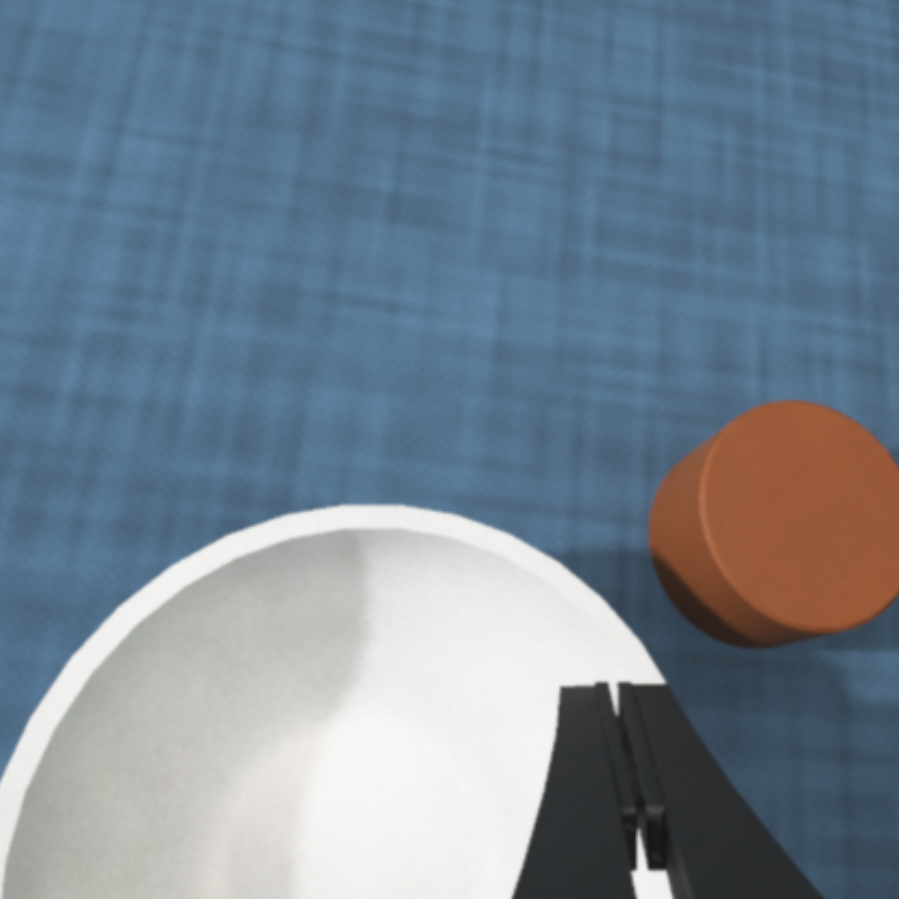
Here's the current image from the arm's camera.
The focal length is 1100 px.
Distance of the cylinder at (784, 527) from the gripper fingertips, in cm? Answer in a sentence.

The cylinder at (784, 527) lies roughly 3.9 cm from the fingertips.

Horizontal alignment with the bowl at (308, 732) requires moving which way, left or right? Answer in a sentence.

To bring the tool in line with the bowl at (308, 732), nudge it left.

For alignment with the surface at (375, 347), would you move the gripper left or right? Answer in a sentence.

To grasp the surface at (375, 347), the jaws have to slide left.

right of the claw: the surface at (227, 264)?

no

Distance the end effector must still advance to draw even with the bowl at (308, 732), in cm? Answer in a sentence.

Along where the gripper points, the separation between its tips and the bowl at (308, 732) is 1.6 cm.

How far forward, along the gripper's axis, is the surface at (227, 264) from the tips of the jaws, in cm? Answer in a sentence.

Depth-wise, along the approach, the surface at (227, 264) lies in front of the fingers by 5.2 cm.

